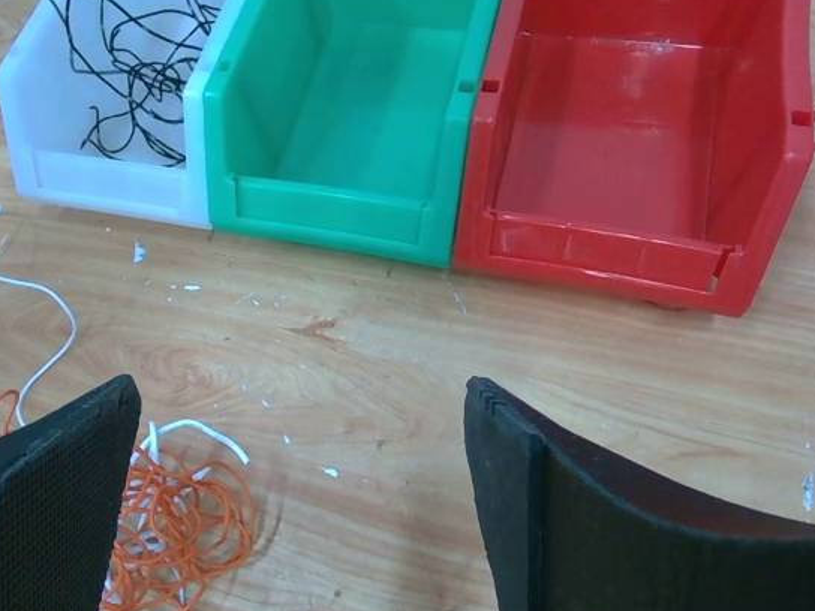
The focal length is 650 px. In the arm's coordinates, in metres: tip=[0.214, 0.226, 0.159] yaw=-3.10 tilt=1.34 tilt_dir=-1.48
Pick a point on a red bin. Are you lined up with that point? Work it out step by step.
Red bin: pixel (640, 147)
Going straight down, the gripper lands at: (383, 508)
Gap right in the picture ~ 0.138 m
Gap up in the picture ~ 0.173 m
Picture right, in the arm's axes = (cos(yaw), sin(yaw)) = (cos(-3.10), sin(-3.10)) = (-0.999, -0.042)
Picture up, in the arm's axes = (-sin(yaw), cos(yaw)) = (0.042, -0.999)
Move = gap right * picture right + gap up * picture up = 0.138 * (-0.999, -0.042) + 0.173 * (0.042, -0.999) = (-0.131, -0.179) m
New position = tip + move = (0.214, 0.226) + (-0.131, -0.179) = (0.083, 0.047) m
Distance to move = sqrt((-0.131)**2 + (-0.179)**2) = 0.222 m
Lined up (within 0.02 m)? 0.222 >= 0.02, so no
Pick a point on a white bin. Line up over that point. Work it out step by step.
White bin: pixel (129, 184)
Going straight down, the gripper lands at: (383, 508)
Gap right in the picture ~ -0.120 m
Gap up in the picture ~ 0.157 m
Picture right, in the arm's axes = (cos(yaw), sin(yaw)) = (cos(-3.10), sin(-3.10)) = (-0.999, -0.042)
Picture up, in the arm's axes = (-sin(yaw), cos(yaw)) = (0.042, -0.999)
Move = gap right * picture right + gap up * picture up = -0.120 * (-0.999, -0.042) + 0.157 * (0.042, -0.999) = (0.126, -0.152) m
New position = tip + move = (0.214, 0.226) + (0.126, -0.152) = (0.340, 0.074) m
Distance to move = sqrt(0.126**2 + (-0.152)**2) = 0.197 m
Lined up before moving (within 0.02 m)? 0.197 >= 0.02, so no
